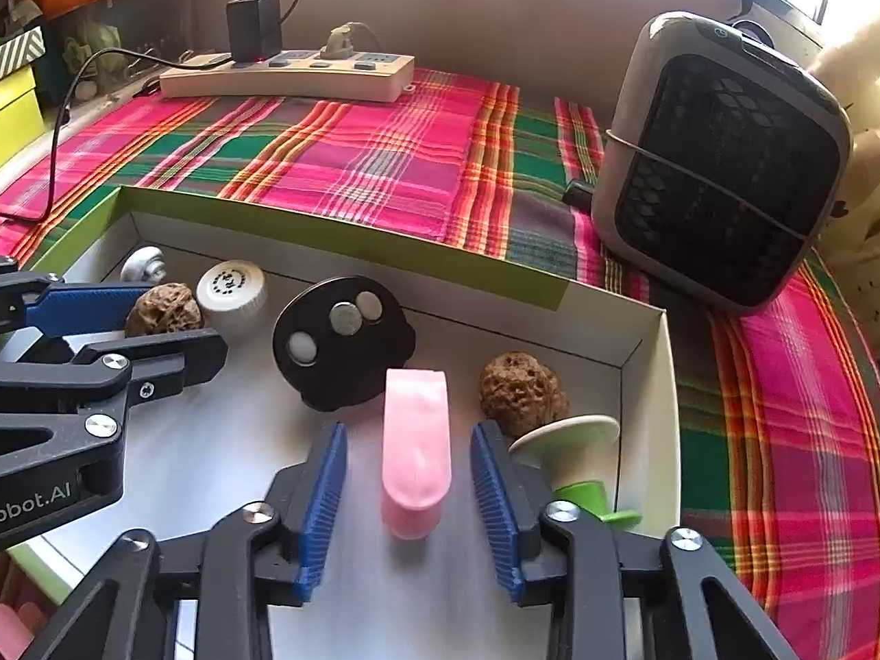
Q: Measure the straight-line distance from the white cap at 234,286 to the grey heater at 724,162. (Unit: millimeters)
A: 205 millimeters
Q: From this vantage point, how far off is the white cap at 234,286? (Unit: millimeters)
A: 144 millimeters
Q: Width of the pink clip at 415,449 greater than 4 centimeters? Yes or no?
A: no
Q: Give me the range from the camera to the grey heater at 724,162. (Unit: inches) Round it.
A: 5 inches
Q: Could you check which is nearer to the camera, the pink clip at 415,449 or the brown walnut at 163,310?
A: the pink clip
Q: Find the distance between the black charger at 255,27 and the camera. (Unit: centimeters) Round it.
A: 30 centimeters
